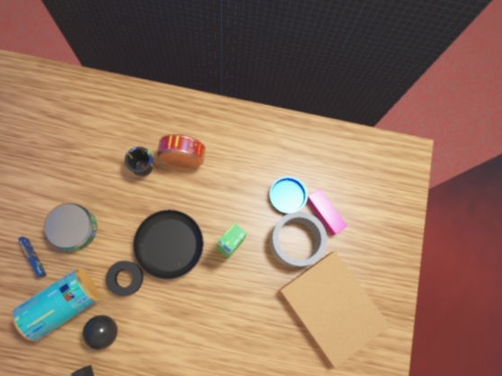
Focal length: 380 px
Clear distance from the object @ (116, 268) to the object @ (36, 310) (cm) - 1.9 cm
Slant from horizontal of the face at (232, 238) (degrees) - 0 deg
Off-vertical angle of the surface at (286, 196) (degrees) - 90 deg
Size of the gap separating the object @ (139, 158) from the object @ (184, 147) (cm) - 0.9 cm
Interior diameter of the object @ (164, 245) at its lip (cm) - 12.3 cm
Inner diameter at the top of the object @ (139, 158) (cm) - 4.0 cm
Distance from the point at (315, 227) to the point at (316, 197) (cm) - 5.9 cm
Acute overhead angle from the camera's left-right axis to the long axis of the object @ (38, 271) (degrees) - 59 deg
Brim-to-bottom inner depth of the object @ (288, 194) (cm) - 1.5 cm
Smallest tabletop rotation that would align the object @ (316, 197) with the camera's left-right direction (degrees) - 55 deg
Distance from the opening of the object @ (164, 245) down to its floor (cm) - 1.7 cm
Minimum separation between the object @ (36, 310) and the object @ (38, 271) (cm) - 2.9 cm
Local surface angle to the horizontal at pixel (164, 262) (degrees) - 0 deg
